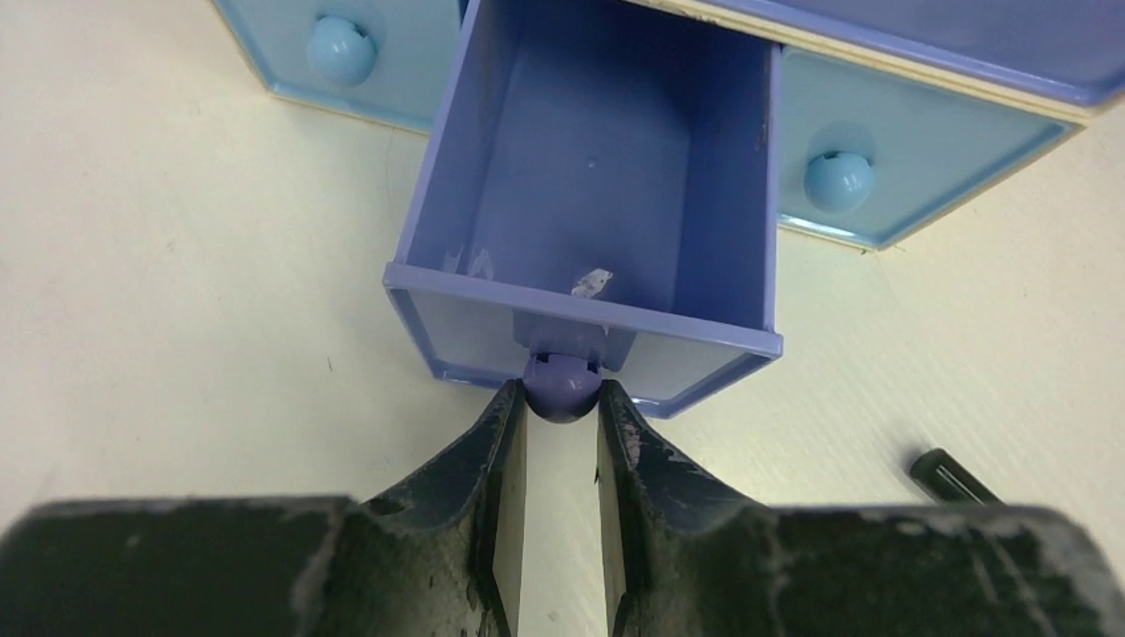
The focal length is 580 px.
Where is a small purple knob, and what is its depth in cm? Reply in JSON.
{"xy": [560, 377], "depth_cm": 13.0}
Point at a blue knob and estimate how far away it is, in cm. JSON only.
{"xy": [341, 47], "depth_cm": 15.7}
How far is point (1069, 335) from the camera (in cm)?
20.8
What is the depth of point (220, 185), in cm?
19.0
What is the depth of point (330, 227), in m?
0.190
